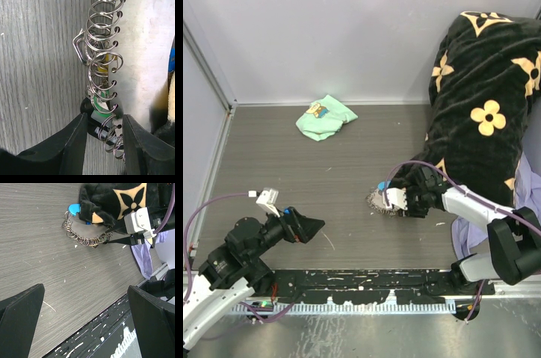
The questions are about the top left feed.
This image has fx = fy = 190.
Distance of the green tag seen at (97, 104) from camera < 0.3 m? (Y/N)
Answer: Y
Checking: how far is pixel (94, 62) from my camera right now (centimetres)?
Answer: About 14.2 cm.
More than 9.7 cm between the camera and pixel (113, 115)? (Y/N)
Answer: Y
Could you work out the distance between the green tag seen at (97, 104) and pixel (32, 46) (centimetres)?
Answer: It's about 6.4 cm.
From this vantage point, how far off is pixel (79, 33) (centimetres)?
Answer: I'd estimate 14.1 cm.
